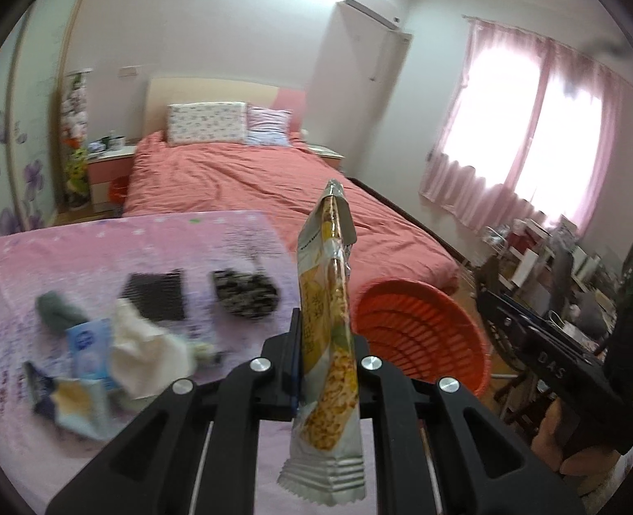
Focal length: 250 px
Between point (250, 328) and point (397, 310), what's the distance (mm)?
Around 323 millimetres, point to point.

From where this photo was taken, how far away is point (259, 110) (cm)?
About 199.1 centimetres.

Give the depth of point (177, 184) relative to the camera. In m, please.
Approximately 1.114 metres.

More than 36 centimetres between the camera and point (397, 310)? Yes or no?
Yes.

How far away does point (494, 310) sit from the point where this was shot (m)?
0.151 metres.

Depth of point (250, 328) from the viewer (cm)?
Its depth is about 29.9 centimetres.

